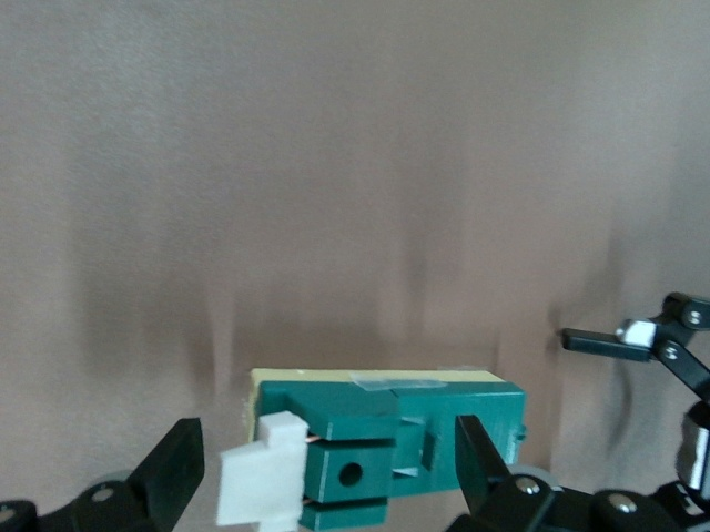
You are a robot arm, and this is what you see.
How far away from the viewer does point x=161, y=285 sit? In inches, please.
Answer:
6.4
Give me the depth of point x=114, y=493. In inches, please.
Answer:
4.1
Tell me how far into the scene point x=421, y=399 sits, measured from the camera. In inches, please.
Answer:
6.8
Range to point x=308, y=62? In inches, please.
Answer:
6.9
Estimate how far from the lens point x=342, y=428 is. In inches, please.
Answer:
5.7
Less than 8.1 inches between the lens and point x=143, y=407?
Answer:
Yes
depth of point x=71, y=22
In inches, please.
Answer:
5.7
